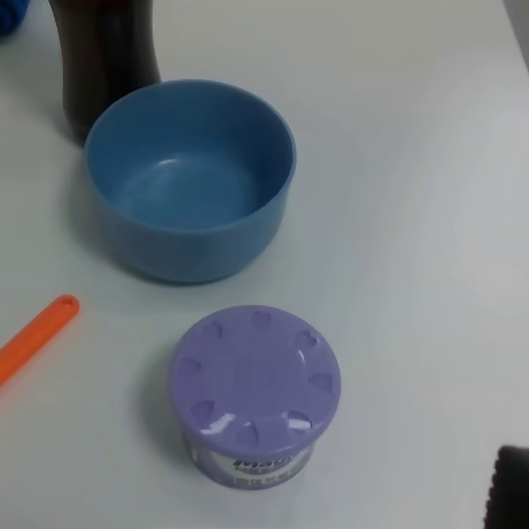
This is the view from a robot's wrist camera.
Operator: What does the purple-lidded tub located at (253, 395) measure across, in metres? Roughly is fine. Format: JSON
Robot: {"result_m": 0.08}
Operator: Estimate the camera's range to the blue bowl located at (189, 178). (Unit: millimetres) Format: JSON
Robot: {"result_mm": 493}
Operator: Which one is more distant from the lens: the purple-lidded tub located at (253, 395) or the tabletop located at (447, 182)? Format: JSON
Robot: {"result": "tabletop"}
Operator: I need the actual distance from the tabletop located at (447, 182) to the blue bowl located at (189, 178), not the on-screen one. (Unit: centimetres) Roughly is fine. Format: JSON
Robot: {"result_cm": 16}
